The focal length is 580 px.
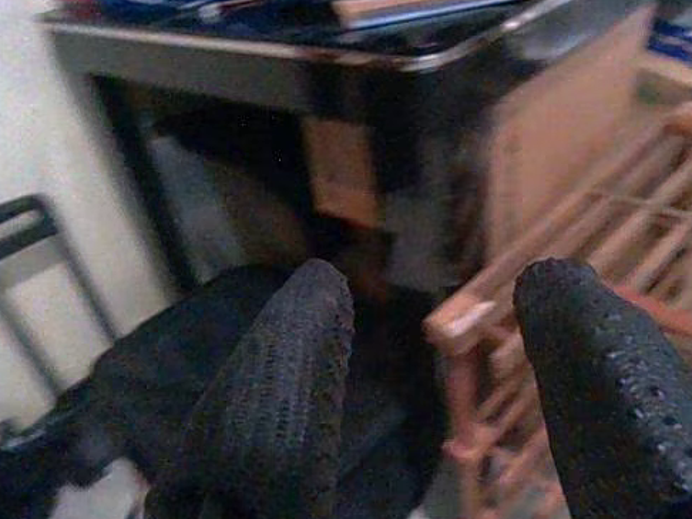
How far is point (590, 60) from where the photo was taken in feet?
2.08

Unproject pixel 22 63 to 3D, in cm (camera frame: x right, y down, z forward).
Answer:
(-45.5, -27.7, 83.9)

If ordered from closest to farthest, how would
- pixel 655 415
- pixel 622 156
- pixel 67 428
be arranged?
pixel 655 415
pixel 622 156
pixel 67 428

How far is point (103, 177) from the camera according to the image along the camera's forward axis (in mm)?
947

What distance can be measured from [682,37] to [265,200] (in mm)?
707

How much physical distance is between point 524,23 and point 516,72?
0.131ft

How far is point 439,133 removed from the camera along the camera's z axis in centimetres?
44.1

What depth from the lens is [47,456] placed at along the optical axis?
2.909 feet

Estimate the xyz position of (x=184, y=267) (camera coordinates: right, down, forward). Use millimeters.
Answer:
(-282, 13, 1043)

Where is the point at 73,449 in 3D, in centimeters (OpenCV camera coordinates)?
(-39.7, 27.7, 88.5)

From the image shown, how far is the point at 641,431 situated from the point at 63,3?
96.9cm

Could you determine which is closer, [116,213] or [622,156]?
[622,156]

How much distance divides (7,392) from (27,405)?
39 mm

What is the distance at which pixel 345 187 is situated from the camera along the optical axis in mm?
684

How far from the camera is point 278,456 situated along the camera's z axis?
6.2 cm

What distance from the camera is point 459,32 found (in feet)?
1.44

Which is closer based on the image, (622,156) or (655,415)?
(655,415)

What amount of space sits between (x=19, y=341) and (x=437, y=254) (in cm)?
70.8

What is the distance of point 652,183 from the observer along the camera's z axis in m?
0.63

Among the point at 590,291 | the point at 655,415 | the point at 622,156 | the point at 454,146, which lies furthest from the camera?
the point at 622,156

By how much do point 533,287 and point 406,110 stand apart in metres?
0.36

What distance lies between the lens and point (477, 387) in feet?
1.82

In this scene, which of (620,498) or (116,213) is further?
(116,213)
